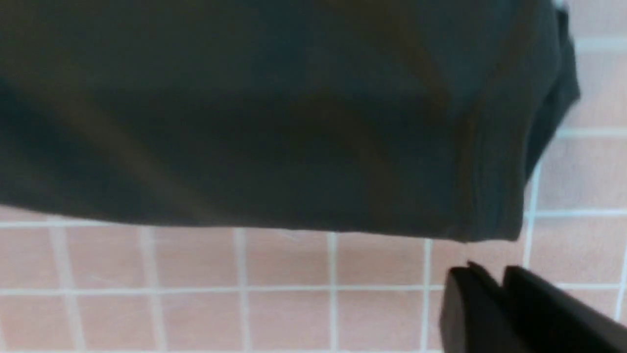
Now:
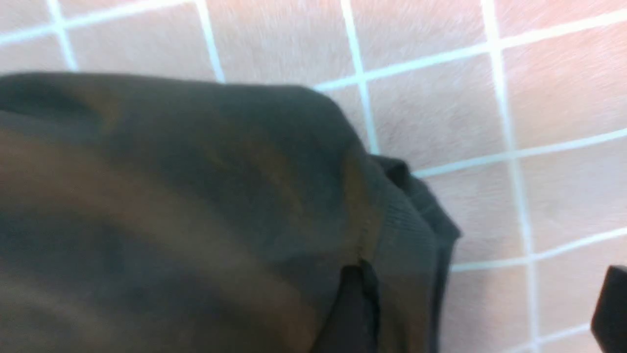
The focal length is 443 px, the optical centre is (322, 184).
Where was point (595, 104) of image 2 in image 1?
out of view
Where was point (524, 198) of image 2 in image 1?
out of view
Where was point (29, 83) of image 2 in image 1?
out of view
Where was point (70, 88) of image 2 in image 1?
out of view
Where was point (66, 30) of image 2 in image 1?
out of view
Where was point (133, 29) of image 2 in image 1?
out of view
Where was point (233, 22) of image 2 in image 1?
out of view
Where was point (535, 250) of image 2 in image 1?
out of view
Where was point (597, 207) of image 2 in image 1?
out of view
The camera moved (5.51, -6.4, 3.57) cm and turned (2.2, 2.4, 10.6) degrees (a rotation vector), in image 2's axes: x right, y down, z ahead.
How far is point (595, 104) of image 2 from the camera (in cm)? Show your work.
Same point in image 1: out of view, so can't triangulate
Depth ≈ 14.3 cm
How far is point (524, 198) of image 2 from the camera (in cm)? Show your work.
Same point in image 1: out of view, so can't triangulate
Depth ≈ 15.0 cm
